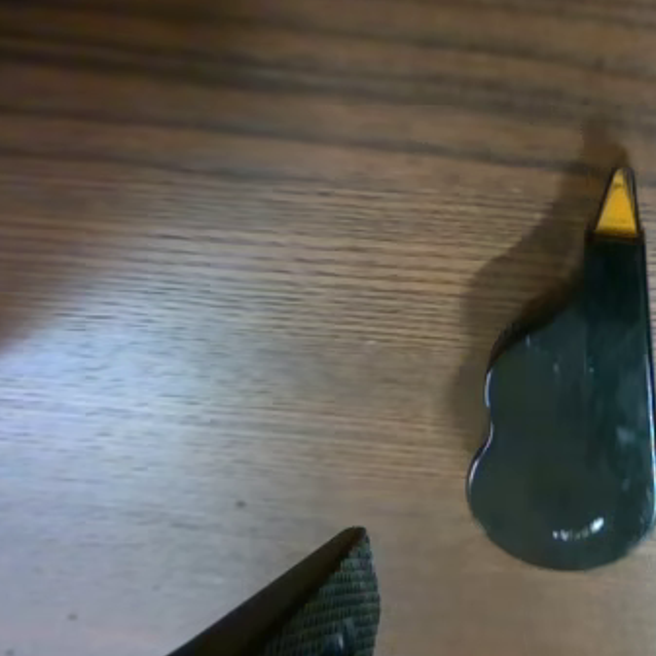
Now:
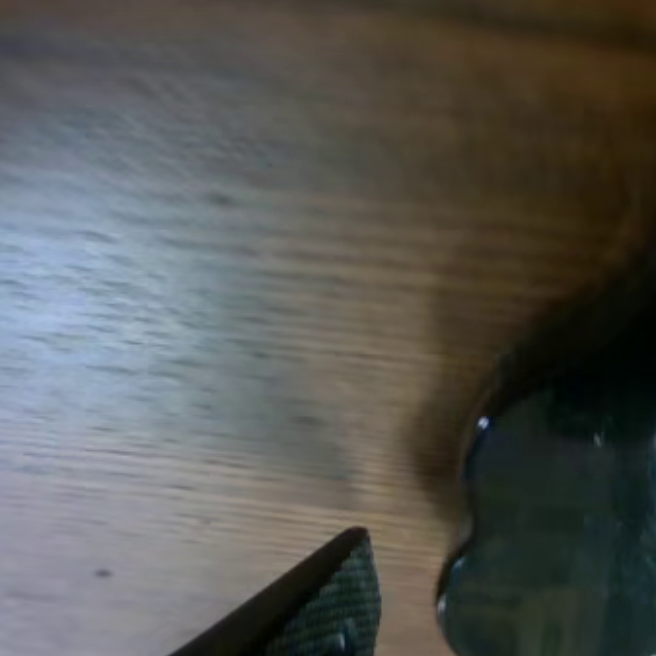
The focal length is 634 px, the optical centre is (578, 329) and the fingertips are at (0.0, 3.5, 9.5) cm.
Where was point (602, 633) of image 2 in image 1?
[565, 501]
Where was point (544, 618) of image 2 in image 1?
[530, 492]
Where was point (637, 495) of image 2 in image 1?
[580, 407]
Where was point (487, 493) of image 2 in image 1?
[497, 408]
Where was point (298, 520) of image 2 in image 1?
[380, 455]
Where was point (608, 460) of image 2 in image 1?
[561, 381]
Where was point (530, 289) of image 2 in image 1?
[520, 293]
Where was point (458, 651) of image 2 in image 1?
[482, 522]
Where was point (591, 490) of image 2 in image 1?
[554, 404]
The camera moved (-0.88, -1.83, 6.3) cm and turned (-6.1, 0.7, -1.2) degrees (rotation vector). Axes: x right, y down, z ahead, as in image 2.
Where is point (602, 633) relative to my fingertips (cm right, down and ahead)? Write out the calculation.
Match in image 1: (565, 501)
Lens distortion: small
Without the rotation = (565, 501) rotated by (6.1, -0.7, 1.2) degrees = (555, 430)
Shift in y = 430 - 633 = -203 px
Pixels from centre = 430 - 329 = 101 px
Depth = (focal length × move down - pixels from centre × move ahead) / shift = (634 × (-1.83) - 101 × 6.3) / (-203) = (-1160.22 - 636.3) / (-203) = -1796.52 / (-203) = 8.8 cm
Right of the camera = (x - centre x) × depth / focal length = (602 - 578) × 8.8 / 634 = 0.3 cm
Down from the camera = (y - centre y) × depth / focal length = (633 - 329) × 8.8 / 634 = 4.2 cm
From the fingertips = (right, down, depth) - fingertips = (0.3, 4.2, 8.8) - (0.0, 3.5, 9.5) = (0.3, 0.7, -0.7) cm
Between the fingers? yes
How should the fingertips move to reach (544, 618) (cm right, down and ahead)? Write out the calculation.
Match in image 1: (530, 492)
Lens distortion: small
Without the rotation = (530, 492) rotated by (6.1, -0.7, 1.2) degrees = (521, 421)
Shift in y = 421 - 618 = -197 px
Pixels from centre = 421 - 329 = 92 px
Depth = (focal length × move down - pixels from centre × move ahead) / shift = (634 × (-1.83) - 92 × 6.3) / (-197) = (-1160.22 - 579.6) / (-197) = -1739.82 / (-197) = 8.8 cm
Right of the camera = (x - centre x) × depth / focal length = (544 - 578) × 8.8 / 634 = -0.5 cm
Down from the camera = (y - centre y) × depth / focal length = (618 - 329) × 8.8 / 634 = 4.0 cm
From the fingertips = (right, down, depth) - fingertips = (-0.5, 4.0, 8.8) - (0.0, 3.5, 9.5) = (-0.5, 0.5, -0.7) cm
Between the fingers? yes
